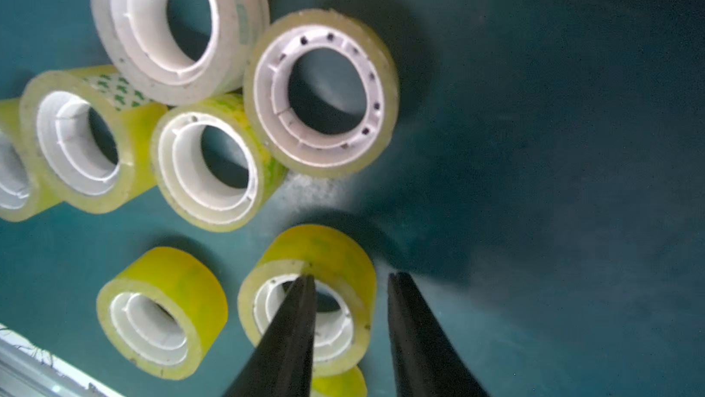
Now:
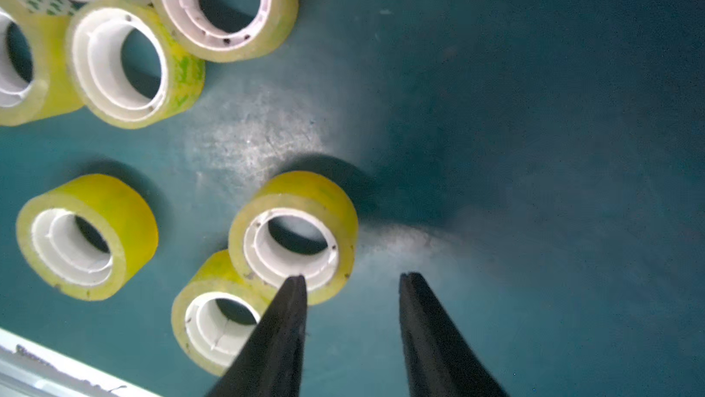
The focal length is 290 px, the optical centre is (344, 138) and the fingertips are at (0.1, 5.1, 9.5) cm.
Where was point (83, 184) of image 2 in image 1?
[159, 264]
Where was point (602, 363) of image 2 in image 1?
out of view
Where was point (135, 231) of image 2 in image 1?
[209, 315]
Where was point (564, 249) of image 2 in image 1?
out of view
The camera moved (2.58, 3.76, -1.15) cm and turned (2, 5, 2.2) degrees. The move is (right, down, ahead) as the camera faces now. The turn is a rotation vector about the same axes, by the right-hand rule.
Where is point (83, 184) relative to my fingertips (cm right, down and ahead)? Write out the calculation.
In image 1: (159, 264)
Lens distortion: small
Without the rotation = (159, 264) rotated by (-2, -5, -2.2) degrees = (123, 293)
Parallax in y = 293 - 184 = 109 px
Pixels from centre = 293 - 138 = 155 px
Depth = (focal length · move down - pixels from centre · move ahead) / parallax = (290 · 3.76 - 155 · (-1.15)) / 109 = (1090.4 - (-178.25)) / 109 = 1268.65 / 109 = 11.6 cm
Right of the camera = (x - centre x) · depth / focal length = (83 - 344) · 11.6 / 290 = -10.4 cm
Down from the camera = (y - centre y) · depth / focal length = (184 - 138) · 11.6 / 290 = 1.8 cm
Offset = (right, down, depth) - fingertips = (-10.4, 1.8, 11.6) - (0.1, 5.1, 9.5) = (-10.5, -3.3, 2.1) cm
Between the fingers? no
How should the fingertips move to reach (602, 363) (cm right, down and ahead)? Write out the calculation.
In image 1: out of view, so can't triangulate
Depth by eye ≈ 12.6 cm
Right of the camera ≈ 11.2 cm
Down from the camera ≈ 9.1 cm
Offset = (right, down, depth) - fingertips = (11.2, 9.1, 12.6) - (0.1, 5.1, 9.5) = (11.1, 4.0, 3.1) cm
Between the fingers? no
